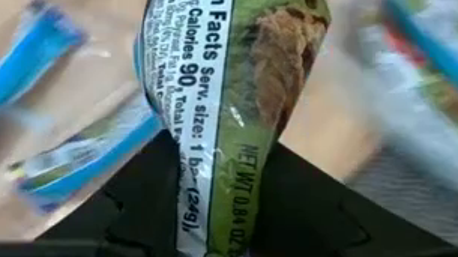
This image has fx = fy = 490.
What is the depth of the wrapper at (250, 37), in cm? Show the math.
Physical size ≈ 3.6 cm
Endpoints: (146, 12), (315, 54)
Size in pixels = √((315 − 146)² + (54 − 12)²) = 174 px
Distance from the camera = focal length × physical size / size in pixels = 490 × 3.6 / 174 = 10.1 cm
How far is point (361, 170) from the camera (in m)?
0.298
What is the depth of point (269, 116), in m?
0.089
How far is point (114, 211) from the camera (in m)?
0.068
